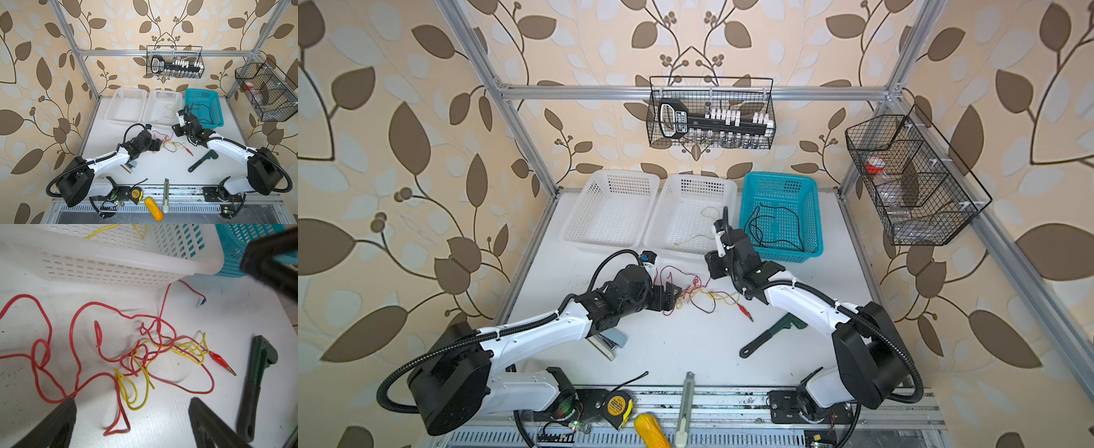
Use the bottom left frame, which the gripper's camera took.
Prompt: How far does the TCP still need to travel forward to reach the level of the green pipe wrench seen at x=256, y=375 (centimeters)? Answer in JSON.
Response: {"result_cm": 14.3}

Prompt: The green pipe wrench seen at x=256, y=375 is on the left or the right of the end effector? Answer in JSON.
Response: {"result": "right"}

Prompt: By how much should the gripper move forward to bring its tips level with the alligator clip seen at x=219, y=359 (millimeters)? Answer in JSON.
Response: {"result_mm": 139}

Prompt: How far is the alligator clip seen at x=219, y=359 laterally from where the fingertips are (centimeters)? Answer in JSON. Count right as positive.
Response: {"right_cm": 17.1}

